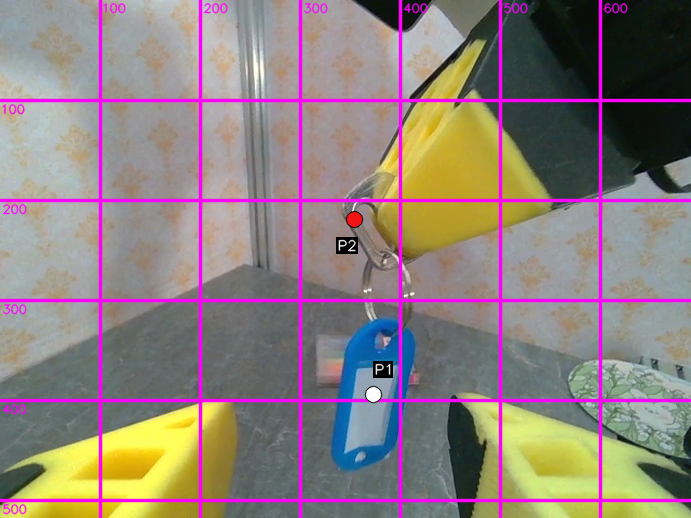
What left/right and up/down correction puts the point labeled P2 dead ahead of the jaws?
Shift it 0.2 centimeters right and 3.3 centimeters up.

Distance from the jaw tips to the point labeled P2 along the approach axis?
Around 3.5 centimeters to go.

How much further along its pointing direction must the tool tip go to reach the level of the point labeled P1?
About 1.4 centimeters.

